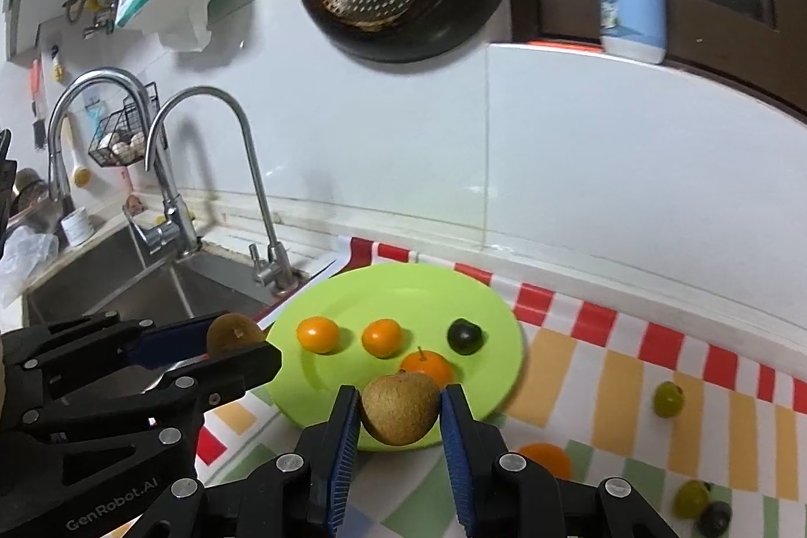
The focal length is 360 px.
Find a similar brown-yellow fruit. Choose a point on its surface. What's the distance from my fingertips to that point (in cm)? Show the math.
Where the fingertips would meet: pixel (403, 397), depth ≈ 12.9 cm
Similar brown-yellow fruit: pixel (399, 408), depth ≈ 11.0 cm
Ahead = object depth - fingertip depth = 11.0 - 12.9 = -1.9 cm
Right of the fingertips ≈ -0.1 cm
Down from the fingertips ≈ -0.2 cm
Distance = √(ahead² + right² + down²) = √((-1.9)² + (-0.1)² + (-0.2)²) = 1.9 cm
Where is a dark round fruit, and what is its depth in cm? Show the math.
Position in the image: (467, 338)
Opposite edges: (448, 329), (481, 346)
Apparent size = √((481 - 448)² + (346 - 329)²) = 37 px
True size ≈ 3.0 cm
Depth = focal length · true size / apparent size = 360 · 3.0 / 37 = 29.2 cm
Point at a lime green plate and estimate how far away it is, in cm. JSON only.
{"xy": [424, 296], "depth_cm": 35.2}
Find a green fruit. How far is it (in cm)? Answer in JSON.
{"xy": [670, 396], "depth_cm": 21.1}
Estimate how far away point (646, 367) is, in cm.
26.3
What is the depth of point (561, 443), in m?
0.22
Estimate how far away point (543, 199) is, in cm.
29.9
